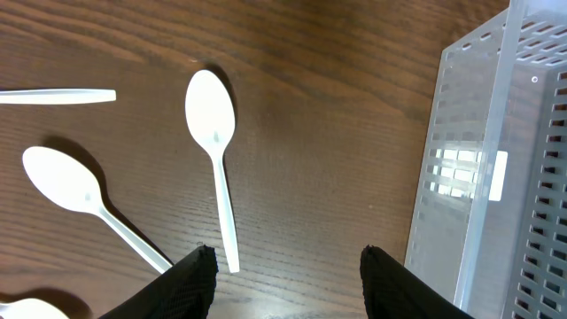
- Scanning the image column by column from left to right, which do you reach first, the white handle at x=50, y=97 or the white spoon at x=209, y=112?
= the white handle
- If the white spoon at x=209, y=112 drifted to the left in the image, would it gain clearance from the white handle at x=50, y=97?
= no
